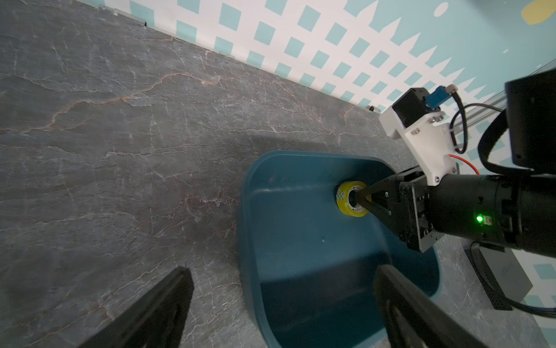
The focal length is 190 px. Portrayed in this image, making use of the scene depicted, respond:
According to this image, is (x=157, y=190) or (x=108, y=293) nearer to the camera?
(x=108, y=293)

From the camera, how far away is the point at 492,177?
0.17 m

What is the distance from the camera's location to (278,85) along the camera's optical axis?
1.159 feet

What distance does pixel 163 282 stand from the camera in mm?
81

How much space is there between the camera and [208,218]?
0.20m

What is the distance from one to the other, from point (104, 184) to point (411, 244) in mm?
297

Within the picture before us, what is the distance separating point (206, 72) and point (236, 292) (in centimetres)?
27.2

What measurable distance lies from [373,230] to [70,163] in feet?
1.20

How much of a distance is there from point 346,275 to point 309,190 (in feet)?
0.36

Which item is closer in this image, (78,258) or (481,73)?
(78,258)

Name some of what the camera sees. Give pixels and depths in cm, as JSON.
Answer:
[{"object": "wall", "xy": [264, 33], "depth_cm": 33.8}]

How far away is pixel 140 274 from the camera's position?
160 mm

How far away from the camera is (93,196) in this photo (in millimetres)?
168

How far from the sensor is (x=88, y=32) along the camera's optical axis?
23.0 cm

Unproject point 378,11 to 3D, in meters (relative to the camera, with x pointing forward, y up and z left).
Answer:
(0.330, 0.252, -0.167)

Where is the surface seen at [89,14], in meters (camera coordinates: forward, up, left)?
(0.240, 0.178, 0.237)

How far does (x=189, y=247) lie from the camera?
18.3cm

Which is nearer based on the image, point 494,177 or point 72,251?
point 72,251
